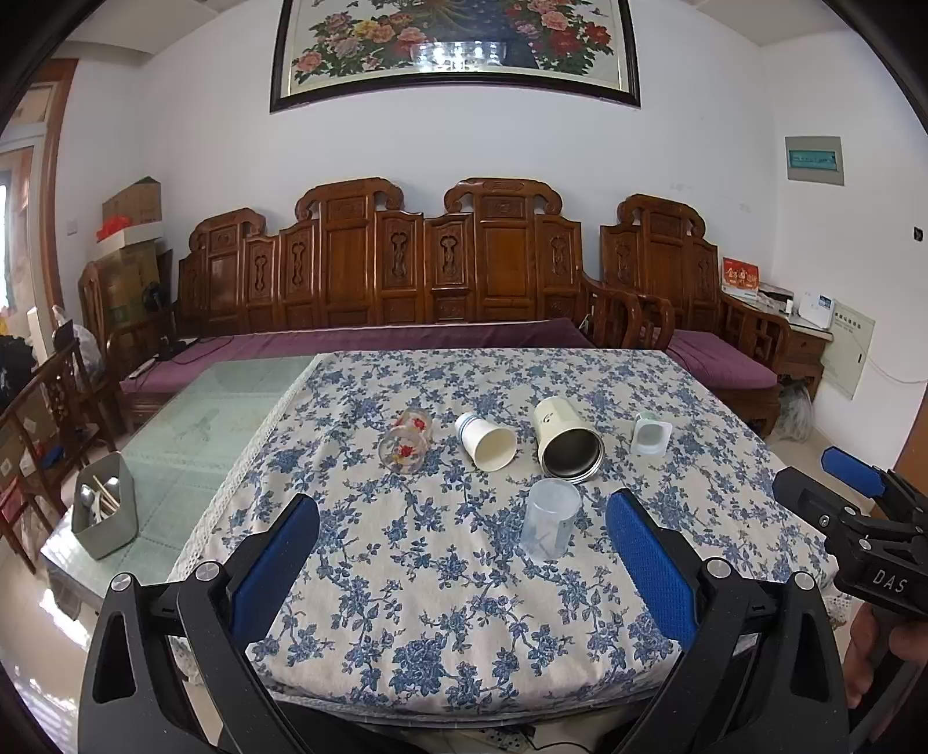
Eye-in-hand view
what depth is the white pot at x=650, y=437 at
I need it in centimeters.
51.6 centimeters
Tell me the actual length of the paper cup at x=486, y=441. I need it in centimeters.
9.0 centimeters
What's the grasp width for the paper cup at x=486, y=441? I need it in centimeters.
6.4 centimeters
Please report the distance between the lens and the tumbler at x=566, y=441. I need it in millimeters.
489 millimeters
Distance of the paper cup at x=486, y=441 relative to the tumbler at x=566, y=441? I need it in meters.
0.115 meters
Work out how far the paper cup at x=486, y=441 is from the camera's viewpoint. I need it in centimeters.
48.8 centimeters
